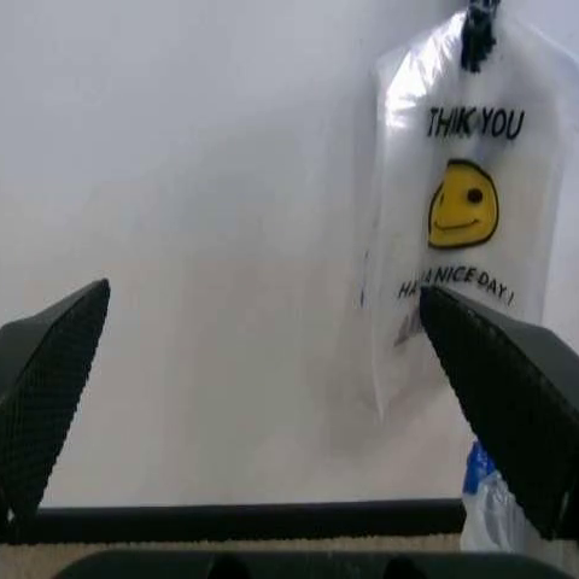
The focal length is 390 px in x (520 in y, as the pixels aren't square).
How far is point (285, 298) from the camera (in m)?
0.535
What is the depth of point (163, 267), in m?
0.519
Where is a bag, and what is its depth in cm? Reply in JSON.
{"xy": [473, 139], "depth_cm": 48.3}
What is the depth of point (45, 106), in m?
0.465
